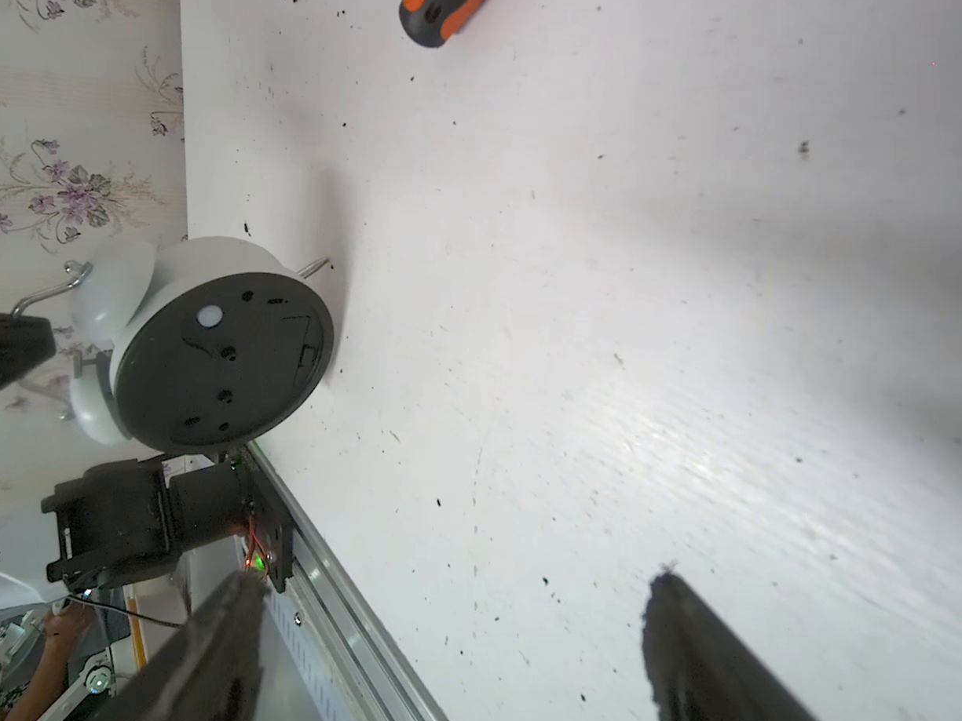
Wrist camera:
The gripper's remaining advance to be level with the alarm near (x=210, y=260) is 18.8 cm.
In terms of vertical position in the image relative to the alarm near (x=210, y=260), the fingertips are further down.
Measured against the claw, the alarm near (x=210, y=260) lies left.
